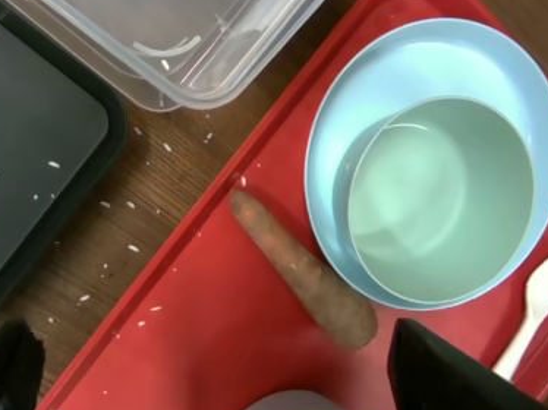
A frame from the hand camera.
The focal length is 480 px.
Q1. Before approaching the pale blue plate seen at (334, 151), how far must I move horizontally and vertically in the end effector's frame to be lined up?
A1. Right 8 cm; down 5 cm.

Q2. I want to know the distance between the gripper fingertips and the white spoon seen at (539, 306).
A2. 34 cm.

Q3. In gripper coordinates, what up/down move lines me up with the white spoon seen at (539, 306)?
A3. Down 16 cm.

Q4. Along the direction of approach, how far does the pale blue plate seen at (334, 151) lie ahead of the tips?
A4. 21 cm.

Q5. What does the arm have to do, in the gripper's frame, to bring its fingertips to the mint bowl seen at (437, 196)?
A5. Right 15 cm; down 8 cm; forward 21 cm.

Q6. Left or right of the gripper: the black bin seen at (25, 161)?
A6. Left.

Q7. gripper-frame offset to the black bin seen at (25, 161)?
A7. Left 11 cm; down 4 cm; forward 17 cm.

